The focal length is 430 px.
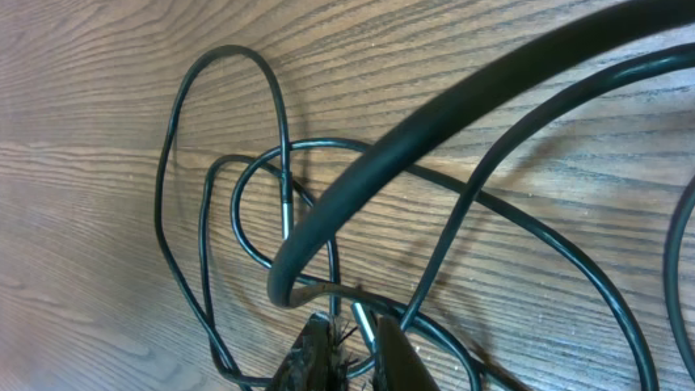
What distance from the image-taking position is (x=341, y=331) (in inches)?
9.14

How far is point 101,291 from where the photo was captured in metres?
0.396

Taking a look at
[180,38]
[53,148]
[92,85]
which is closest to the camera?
[180,38]

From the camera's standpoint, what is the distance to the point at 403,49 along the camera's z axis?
200 mm

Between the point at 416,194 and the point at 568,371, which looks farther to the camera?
the point at 416,194

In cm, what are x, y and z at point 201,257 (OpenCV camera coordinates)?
(-9.9, 4.2, 29.3)

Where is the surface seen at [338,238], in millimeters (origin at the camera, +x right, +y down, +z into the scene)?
(-4, 23, 231)

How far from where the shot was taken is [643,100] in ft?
0.480

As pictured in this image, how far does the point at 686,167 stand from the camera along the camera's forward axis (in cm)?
14.1

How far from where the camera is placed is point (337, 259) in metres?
0.231

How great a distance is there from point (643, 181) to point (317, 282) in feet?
0.491

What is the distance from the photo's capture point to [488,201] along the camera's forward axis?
0.176 m

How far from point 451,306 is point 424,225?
0.129 feet

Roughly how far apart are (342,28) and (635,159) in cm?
14.8

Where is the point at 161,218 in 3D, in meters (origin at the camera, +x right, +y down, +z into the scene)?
(-0.141, 0.017, 0.329)

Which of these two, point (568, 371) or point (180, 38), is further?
point (180, 38)

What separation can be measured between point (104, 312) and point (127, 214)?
0.345 ft

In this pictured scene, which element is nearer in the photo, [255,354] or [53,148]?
[255,354]

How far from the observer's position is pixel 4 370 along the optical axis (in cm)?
56.7

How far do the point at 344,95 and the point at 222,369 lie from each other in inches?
7.60

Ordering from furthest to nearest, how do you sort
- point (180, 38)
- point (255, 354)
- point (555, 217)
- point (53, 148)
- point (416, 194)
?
point (53, 148), point (180, 38), point (255, 354), point (416, 194), point (555, 217)

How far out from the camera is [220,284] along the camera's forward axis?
293mm

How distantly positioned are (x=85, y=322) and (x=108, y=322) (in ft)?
0.150
